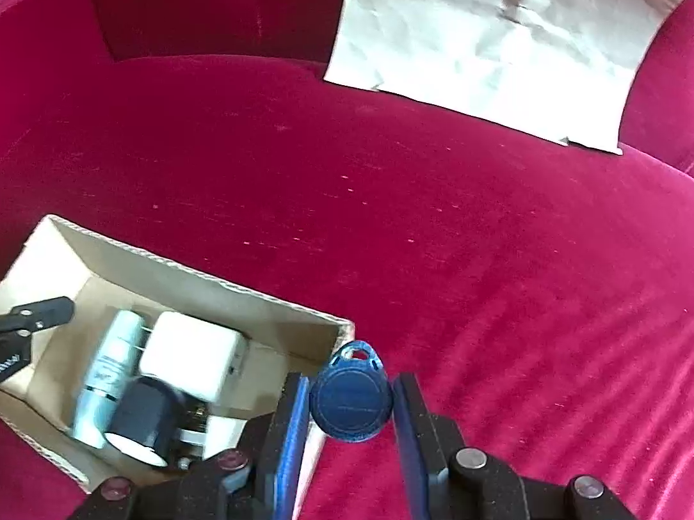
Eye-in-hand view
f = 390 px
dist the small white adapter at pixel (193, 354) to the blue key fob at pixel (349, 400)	12 cm
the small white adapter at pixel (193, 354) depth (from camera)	19 cm
